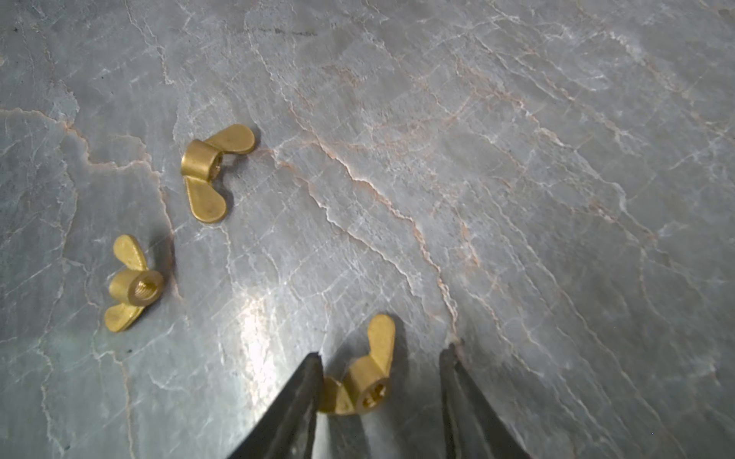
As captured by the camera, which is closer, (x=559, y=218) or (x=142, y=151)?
(x=559, y=218)

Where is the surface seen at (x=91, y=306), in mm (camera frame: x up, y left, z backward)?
(-36, 132, -122)

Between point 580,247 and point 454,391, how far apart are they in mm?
73

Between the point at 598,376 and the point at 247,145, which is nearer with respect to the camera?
the point at 598,376

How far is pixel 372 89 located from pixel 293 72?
48mm

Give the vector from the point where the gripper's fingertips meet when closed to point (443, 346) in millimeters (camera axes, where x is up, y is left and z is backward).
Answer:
(7, -27, -5)

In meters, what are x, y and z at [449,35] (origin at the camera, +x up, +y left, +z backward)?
(0.096, -0.042, -0.142)

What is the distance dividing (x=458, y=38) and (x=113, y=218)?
0.203 meters

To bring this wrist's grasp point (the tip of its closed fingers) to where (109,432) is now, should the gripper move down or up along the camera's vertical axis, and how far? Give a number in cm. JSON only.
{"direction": "down", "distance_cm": 2.8}

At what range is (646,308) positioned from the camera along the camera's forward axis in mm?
96

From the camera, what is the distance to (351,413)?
0.093 meters

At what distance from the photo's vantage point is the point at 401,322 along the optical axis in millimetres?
104

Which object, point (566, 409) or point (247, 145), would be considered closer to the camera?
point (566, 409)

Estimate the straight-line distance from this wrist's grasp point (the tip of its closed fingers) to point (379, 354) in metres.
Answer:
0.006

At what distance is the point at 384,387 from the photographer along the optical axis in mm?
95

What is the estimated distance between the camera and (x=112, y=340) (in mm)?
116

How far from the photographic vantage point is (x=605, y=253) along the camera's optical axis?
0.337 feet

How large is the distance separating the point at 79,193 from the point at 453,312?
0.663ft

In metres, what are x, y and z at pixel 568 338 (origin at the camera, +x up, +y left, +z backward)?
(-0.040, -0.073, -0.096)

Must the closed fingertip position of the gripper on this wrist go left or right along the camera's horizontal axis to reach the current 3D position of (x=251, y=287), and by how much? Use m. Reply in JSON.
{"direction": "left", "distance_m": 0.054}

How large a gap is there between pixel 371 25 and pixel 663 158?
155 mm

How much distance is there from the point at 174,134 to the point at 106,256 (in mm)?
67

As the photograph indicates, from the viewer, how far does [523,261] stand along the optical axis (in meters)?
0.105

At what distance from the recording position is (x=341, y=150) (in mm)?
130

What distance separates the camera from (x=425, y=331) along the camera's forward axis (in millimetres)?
102
